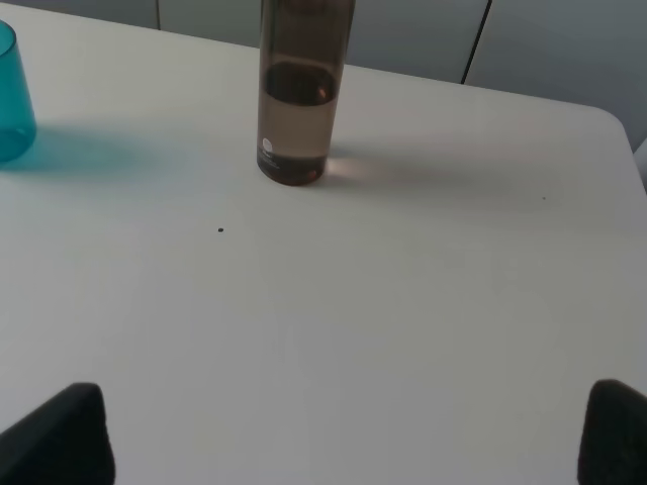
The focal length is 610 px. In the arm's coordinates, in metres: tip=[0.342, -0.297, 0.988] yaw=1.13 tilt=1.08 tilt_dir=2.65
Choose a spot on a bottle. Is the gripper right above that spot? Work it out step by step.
Bottle: at (304, 32)
Spot straight below the gripper: below the image
Error right in the image ≈ 0.004 m
Error up in the image ≈ 0.317 m
Image right, in the arm's axes = (cos(yaw), sin(yaw)) = (cos(1.13), sin(1.13)) = (0.427, 0.904)
Image up, in the arm's axes = (-sin(yaw), cos(yaw)) = (-0.904, 0.427)
Move = error right * image right + error up * image up = 0.004 * (0.427, 0.904) + 0.317 * (-0.904, 0.427) = (-0.285, 0.139) m
Goal = tip + move = (0.342, -0.297) + (-0.285, 0.139) = (0.057, -0.158) m
Length of the move = sqrt((-0.285)^2 + 0.139^2) = 0.317 m
Lined up (within 0.02 m)? 0.317 >= 0.02, so no
